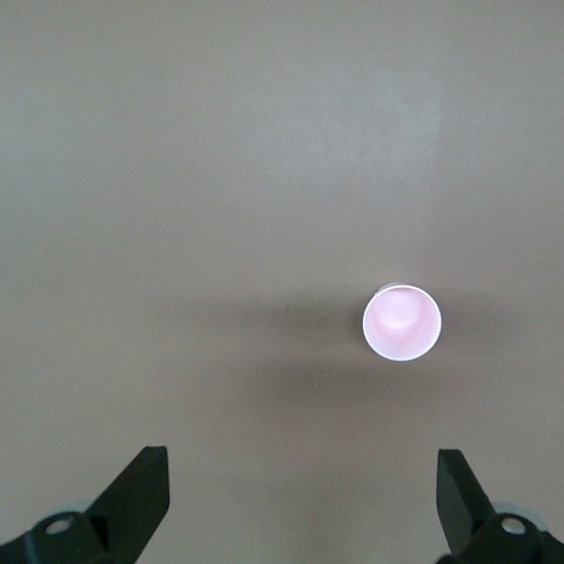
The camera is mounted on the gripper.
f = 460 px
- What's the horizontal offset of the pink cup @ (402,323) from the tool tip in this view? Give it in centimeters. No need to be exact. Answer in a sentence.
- The sideways correction needed to align the end effector with the pink cup @ (402,323) is 9 centimetres right.
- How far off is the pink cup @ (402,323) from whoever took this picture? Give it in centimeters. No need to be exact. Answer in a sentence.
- The range from the camera to the pink cup @ (402,323) is 51 centimetres.
